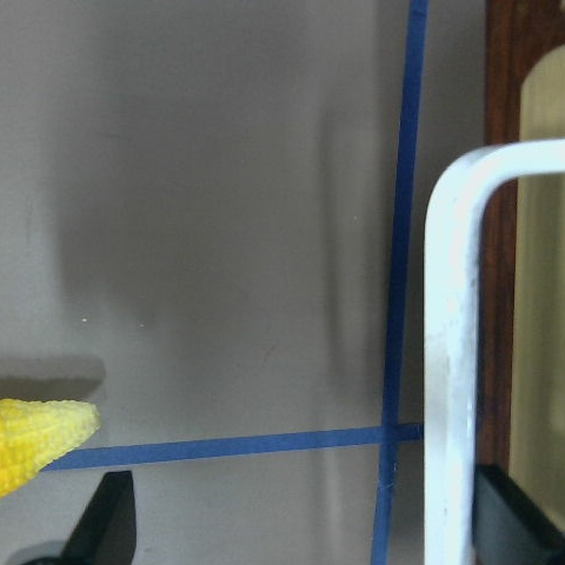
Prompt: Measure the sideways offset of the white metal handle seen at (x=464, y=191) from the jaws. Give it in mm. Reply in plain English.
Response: Measured left/right from the fingertips, the white metal handle seen at (x=464, y=191) sits 36 mm to the right.

